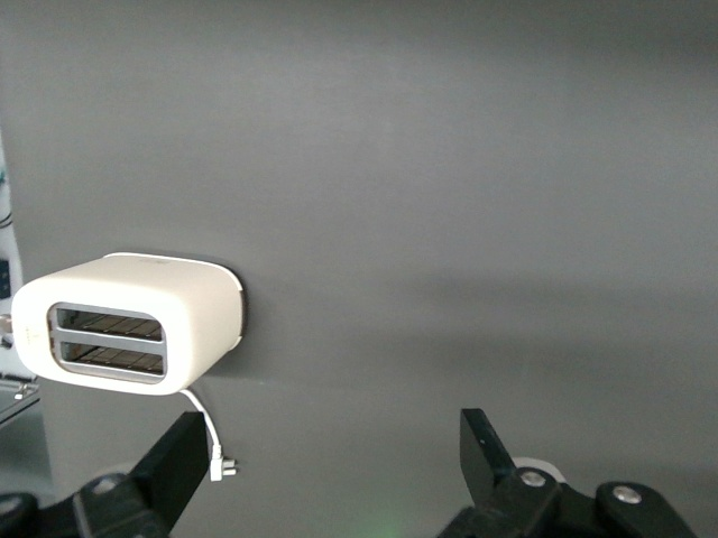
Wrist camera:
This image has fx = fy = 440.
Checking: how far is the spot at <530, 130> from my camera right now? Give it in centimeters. 52.6 cm
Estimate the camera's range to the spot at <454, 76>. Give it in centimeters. 52.3 cm
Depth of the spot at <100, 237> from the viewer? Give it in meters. 0.639 m
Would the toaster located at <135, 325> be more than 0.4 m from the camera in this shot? Yes
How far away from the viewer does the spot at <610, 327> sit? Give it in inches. 22.5 in
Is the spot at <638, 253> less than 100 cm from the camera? Yes
